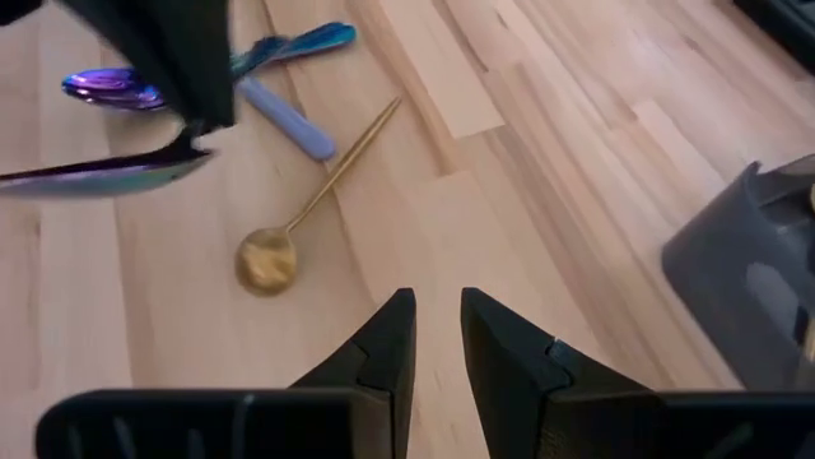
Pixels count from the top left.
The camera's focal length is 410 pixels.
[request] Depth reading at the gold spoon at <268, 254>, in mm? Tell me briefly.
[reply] The estimated depth of the gold spoon at <268, 254> from the camera is 244 millimeters.
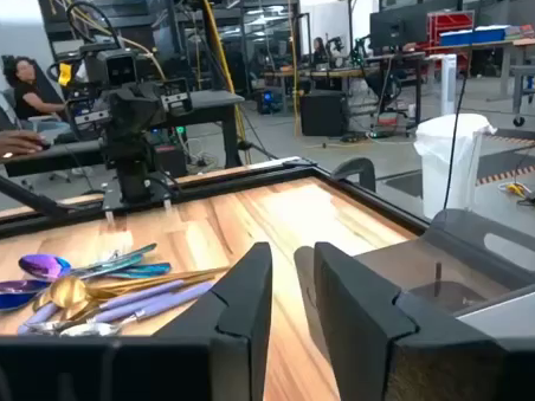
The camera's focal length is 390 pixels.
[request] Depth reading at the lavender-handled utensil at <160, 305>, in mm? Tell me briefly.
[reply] The estimated depth of the lavender-handled utensil at <160, 305> from the camera is 423 millimeters.
